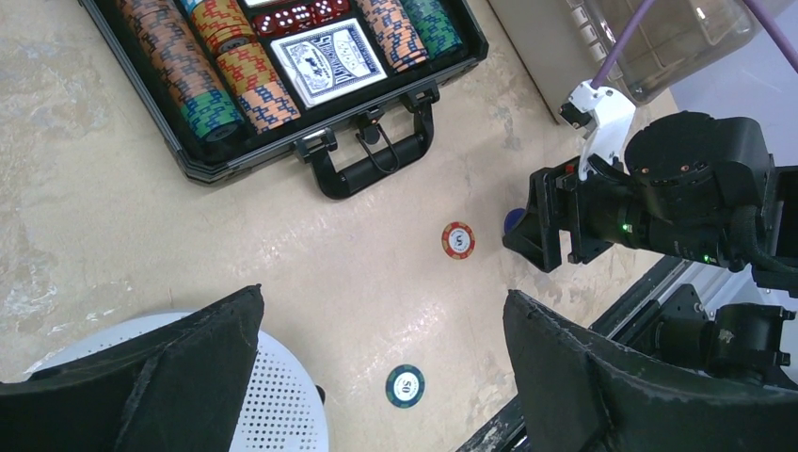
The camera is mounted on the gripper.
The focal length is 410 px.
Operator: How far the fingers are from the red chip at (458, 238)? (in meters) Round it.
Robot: 0.29
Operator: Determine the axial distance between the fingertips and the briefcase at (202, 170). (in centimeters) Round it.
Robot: 15
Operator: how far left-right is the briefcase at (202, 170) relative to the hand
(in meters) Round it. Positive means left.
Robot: 0.14
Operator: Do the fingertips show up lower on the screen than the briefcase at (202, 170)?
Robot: yes
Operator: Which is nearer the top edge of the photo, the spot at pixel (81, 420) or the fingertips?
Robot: the fingertips
